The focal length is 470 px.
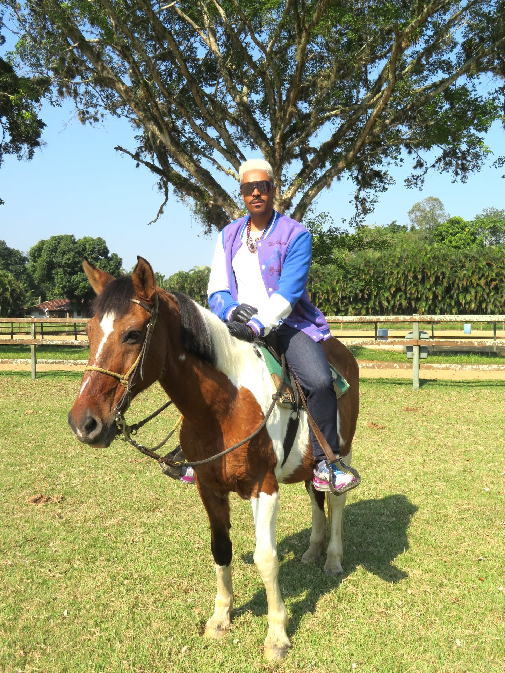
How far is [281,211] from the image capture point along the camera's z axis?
1356 cm

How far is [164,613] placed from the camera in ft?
10.8

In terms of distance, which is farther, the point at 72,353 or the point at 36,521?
the point at 72,353

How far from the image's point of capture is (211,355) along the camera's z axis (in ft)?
8.57

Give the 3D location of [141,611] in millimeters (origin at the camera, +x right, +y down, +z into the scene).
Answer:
(-787, 1946, 3328)

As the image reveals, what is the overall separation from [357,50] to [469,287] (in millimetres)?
20697

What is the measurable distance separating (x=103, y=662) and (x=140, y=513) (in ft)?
7.31

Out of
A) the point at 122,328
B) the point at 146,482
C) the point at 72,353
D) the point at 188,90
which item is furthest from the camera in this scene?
the point at 72,353

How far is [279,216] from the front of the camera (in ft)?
10.3

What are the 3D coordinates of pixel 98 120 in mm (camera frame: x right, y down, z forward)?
(-4993, -6993, 15188)

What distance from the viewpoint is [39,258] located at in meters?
56.1

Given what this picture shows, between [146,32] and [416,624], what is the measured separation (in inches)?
595

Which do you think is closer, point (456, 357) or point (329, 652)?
point (329, 652)

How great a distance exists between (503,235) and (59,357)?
66484mm

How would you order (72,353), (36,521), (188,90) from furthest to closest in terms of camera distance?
(72,353)
(188,90)
(36,521)

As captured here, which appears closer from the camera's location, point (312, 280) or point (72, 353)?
point (72, 353)

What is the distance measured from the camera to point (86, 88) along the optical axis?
47.1 feet

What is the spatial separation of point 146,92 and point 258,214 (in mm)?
11691

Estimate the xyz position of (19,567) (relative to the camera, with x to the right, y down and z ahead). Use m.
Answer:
(-1.94, 1.93, 3.91)

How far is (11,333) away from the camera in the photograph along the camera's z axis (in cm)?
2053

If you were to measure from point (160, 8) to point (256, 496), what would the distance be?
13.3 m

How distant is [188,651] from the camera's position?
294 cm

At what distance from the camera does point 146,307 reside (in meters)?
2.27
